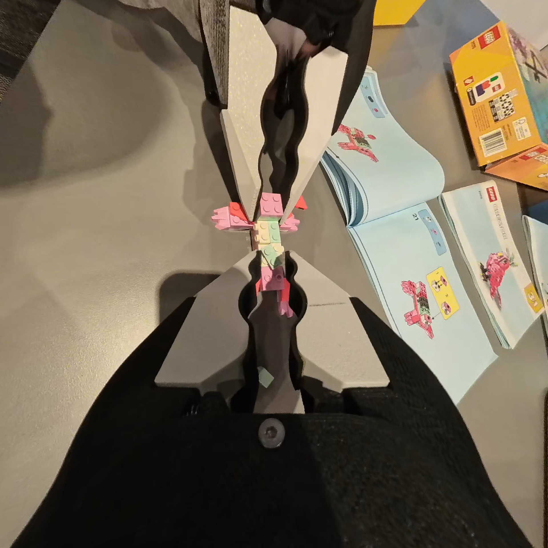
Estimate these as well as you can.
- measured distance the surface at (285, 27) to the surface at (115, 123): 12.2 centimeters
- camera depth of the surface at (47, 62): 14.7 centimeters
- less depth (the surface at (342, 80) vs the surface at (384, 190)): The surface at (342, 80)
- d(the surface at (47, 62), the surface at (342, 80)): 18.6 centimeters
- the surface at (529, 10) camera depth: 197.9 centimeters
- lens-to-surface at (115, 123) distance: 15.5 centimeters
